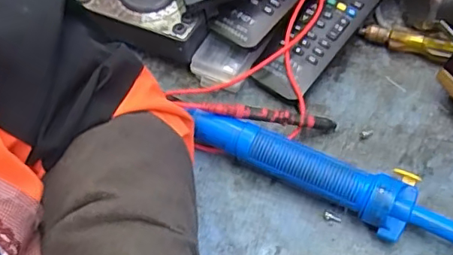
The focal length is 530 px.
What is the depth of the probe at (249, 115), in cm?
38.2
